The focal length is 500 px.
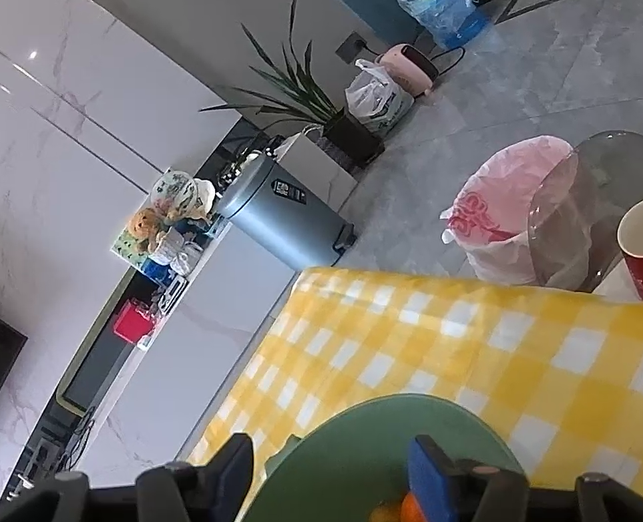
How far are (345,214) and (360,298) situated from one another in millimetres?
1374

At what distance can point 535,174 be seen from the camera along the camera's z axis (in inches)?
30.40

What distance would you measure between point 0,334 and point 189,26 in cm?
142.8

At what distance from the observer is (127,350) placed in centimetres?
184.4

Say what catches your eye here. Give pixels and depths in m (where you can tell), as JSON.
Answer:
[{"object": "pink-lined waste basket", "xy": [506, 205], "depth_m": 0.788}, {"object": "glass side table", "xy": [639, 171]}, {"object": "bowl", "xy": [372, 415], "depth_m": 0.242}, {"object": "orange", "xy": [409, 515]}]

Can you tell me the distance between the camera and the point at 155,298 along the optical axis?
1.852 m

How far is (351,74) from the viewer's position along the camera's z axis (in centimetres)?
218.6

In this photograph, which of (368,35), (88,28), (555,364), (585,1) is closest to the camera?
(555,364)

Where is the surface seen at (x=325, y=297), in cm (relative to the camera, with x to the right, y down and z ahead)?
(0.4, 4.0, 54.8)

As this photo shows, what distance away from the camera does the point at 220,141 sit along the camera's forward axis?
77.24 inches

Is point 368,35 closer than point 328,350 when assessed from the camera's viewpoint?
No

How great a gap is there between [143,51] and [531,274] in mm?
1780

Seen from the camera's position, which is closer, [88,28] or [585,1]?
[585,1]

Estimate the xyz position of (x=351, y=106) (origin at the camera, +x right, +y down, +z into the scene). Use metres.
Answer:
(0.121, -0.642, 2.005)

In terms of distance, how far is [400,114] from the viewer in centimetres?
200.6

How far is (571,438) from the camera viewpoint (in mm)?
221

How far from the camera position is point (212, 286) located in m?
1.698

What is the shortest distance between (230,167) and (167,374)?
2.731ft
